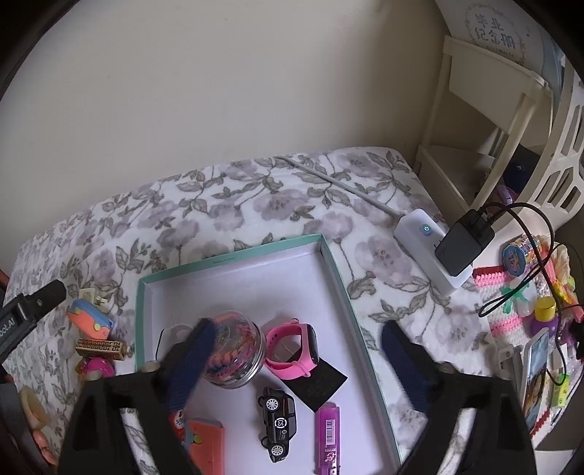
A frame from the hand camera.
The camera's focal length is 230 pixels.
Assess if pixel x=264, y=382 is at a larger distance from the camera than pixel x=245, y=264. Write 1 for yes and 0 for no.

0

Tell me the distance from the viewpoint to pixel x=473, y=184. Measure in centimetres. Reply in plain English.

Somewhere near 47.5 centimeters.

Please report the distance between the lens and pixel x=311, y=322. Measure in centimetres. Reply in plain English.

It's 22.7 centimeters away.

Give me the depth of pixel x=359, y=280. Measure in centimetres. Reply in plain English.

25.2 centimeters, roughly.

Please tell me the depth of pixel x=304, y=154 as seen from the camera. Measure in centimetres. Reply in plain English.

Maybe 38.2 centimeters.

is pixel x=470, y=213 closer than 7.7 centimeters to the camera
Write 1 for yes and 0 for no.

0

